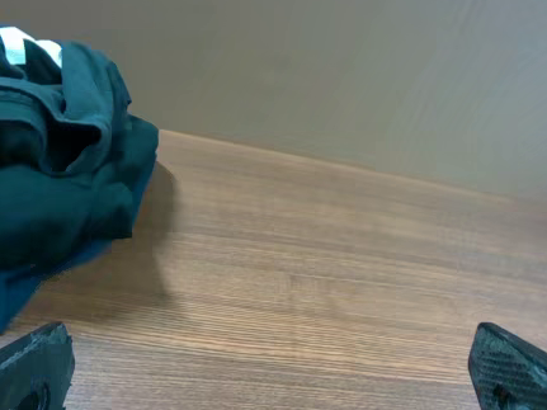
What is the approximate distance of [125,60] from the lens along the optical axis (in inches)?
21.81

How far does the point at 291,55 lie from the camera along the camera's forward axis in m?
0.556

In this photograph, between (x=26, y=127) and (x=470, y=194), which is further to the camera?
(x=470, y=194)

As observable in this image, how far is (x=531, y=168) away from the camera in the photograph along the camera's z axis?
2.175 feet

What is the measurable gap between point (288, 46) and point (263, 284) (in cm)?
33.8

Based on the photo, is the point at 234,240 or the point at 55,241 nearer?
the point at 55,241

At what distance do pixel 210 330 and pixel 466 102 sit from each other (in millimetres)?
502

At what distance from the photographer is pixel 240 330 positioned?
0.321 m

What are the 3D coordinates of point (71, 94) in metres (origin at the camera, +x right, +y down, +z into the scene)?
(-0.164, -0.090, 0.330)

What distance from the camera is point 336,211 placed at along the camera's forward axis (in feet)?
1.685

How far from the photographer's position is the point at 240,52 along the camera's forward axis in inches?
21.76

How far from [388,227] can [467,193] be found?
9.18 inches

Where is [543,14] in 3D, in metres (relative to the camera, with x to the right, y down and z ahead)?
(0.358, -0.252, 0.534)

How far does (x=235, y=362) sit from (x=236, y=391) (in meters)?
0.023

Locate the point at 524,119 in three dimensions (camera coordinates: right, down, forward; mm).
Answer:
(381, -129, 616)

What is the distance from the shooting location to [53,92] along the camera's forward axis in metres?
0.320

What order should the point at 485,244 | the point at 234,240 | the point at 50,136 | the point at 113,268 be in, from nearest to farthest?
the point at 50,136
the point at 113,268
the point at 234,240
the point at 485,244

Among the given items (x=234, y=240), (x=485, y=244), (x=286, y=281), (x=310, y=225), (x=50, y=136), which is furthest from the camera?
(x=485, y=244)

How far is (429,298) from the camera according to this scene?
40.8cm

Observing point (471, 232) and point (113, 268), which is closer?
point (113, 268)

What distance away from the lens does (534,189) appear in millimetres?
686

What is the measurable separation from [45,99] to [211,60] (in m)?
0.300

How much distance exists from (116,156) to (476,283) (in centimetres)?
39.2
